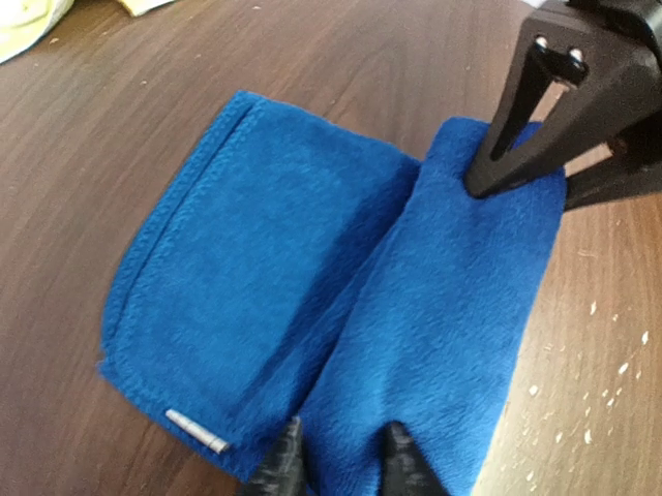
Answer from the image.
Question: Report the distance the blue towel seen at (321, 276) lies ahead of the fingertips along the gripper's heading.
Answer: Around 5.9 centimeters forward.

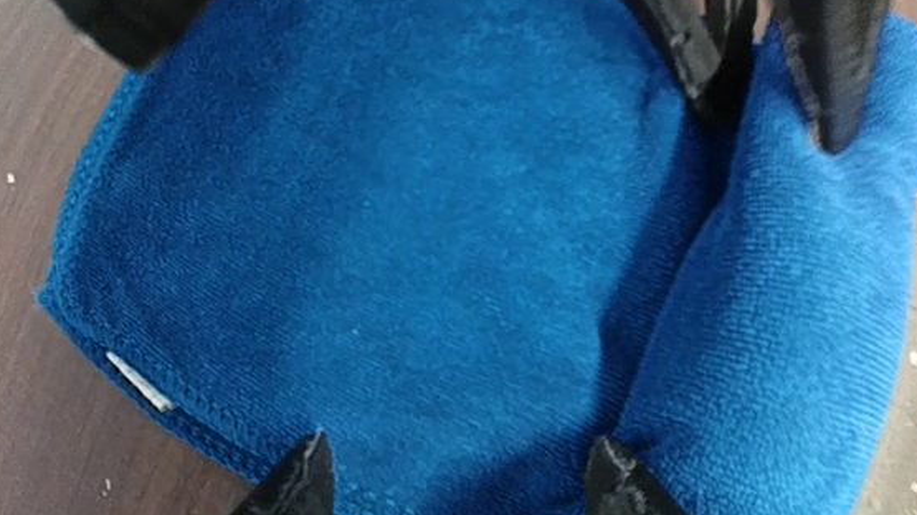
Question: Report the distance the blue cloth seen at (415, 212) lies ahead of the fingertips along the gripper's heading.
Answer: Around 4.6 centimeters forward.

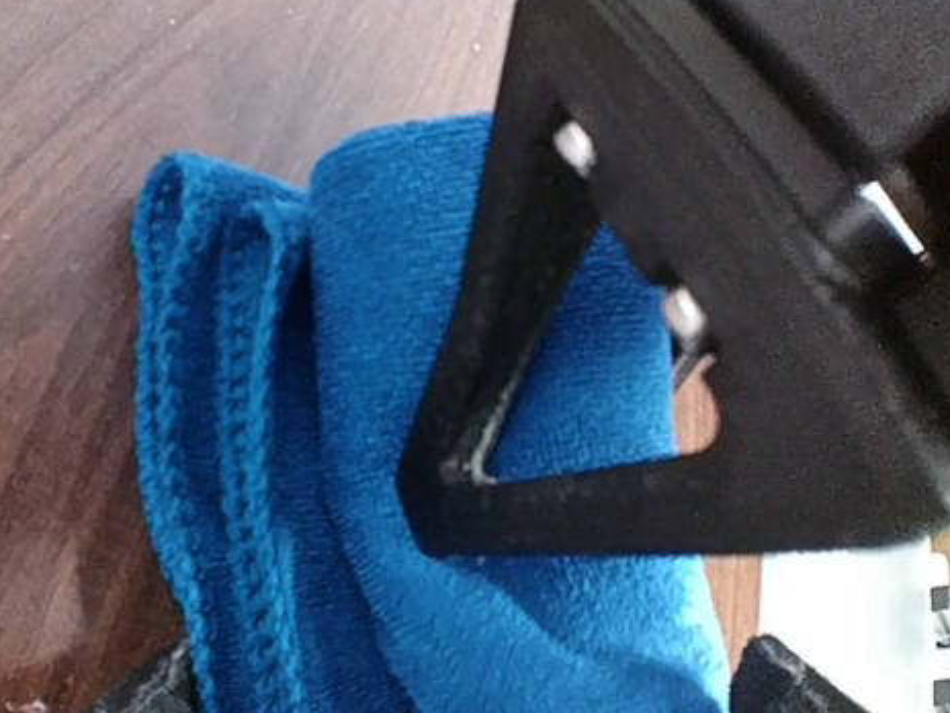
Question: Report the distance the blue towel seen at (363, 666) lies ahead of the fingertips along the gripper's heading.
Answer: Around 0.7 centimeters forward.

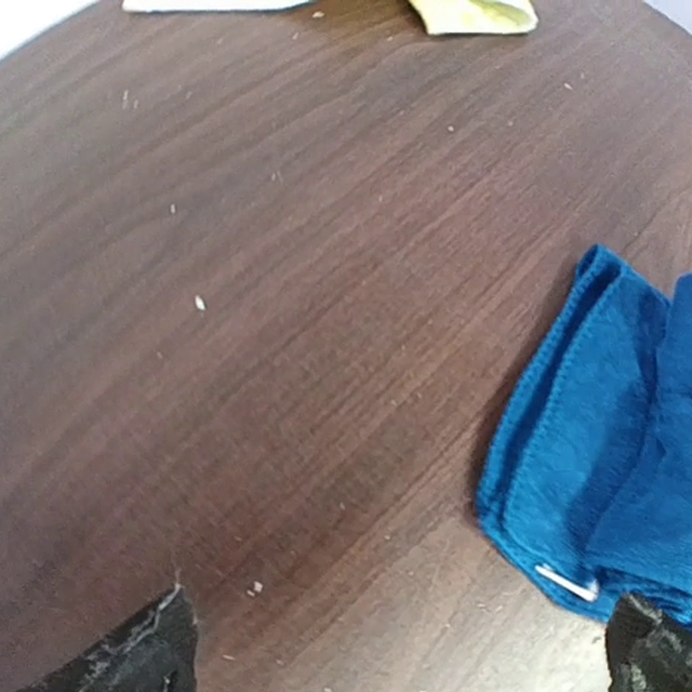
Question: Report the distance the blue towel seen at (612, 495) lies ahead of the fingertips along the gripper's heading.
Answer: Around 8.1 centimeters forward.

